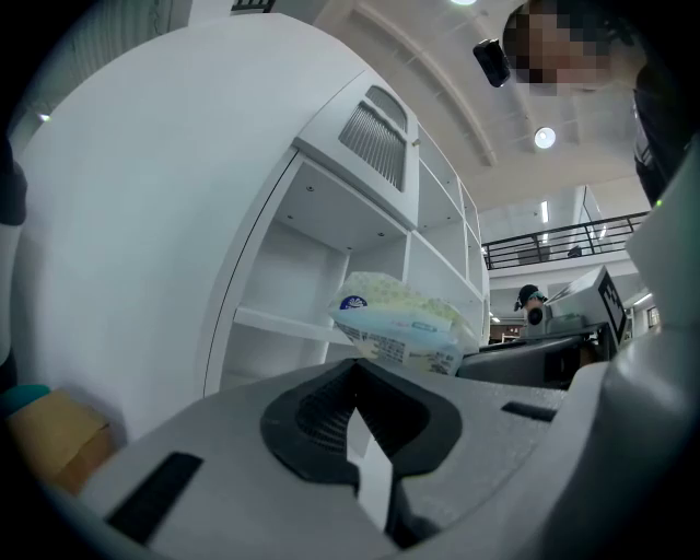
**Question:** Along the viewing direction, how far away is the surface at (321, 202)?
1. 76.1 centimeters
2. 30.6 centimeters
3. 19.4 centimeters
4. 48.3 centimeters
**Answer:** 2

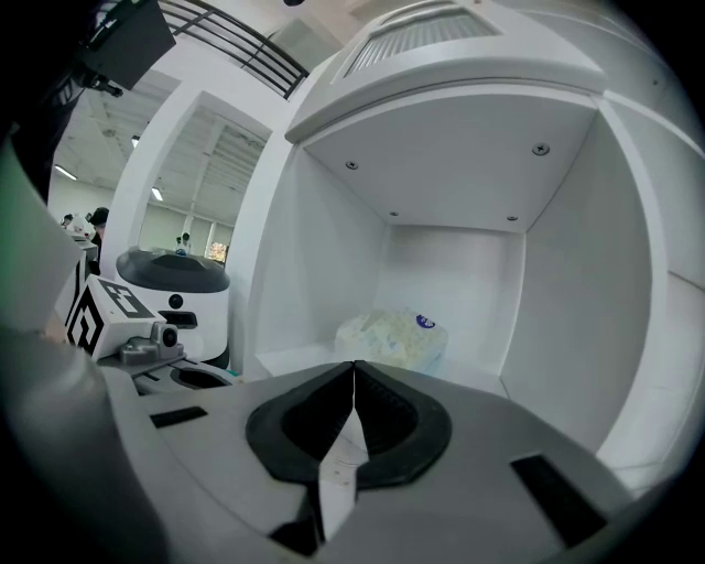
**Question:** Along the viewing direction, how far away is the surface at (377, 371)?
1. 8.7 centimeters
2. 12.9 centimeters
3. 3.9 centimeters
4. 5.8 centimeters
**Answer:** 1

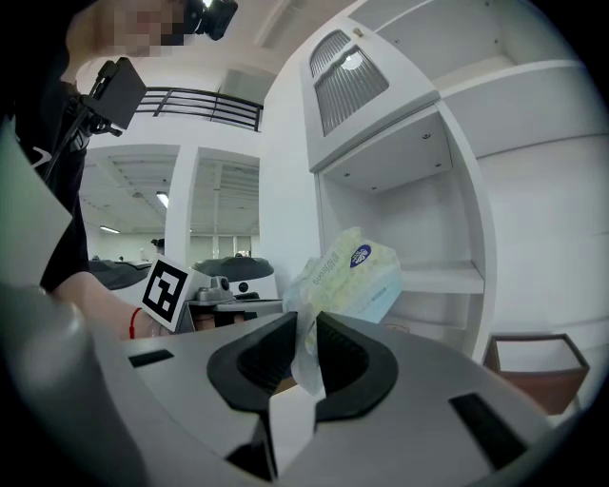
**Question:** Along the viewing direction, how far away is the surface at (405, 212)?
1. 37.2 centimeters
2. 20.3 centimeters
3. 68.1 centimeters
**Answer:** 1

